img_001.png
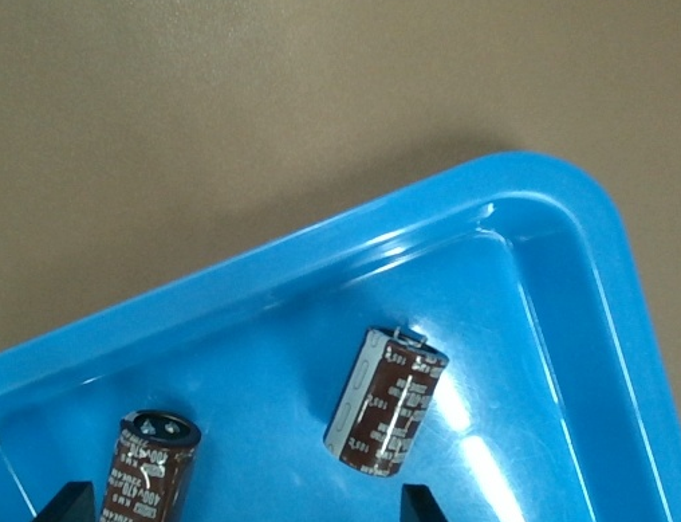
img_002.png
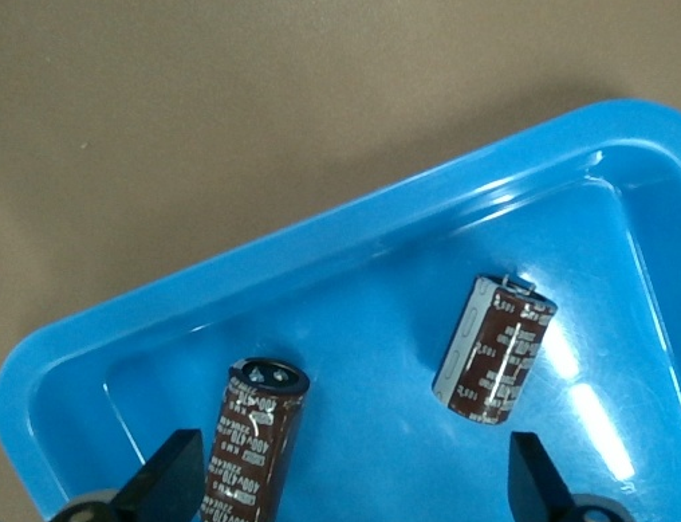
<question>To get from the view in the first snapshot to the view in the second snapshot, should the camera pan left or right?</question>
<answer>left</answer>
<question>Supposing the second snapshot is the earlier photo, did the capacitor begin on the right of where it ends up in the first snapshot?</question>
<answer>yes</answer>
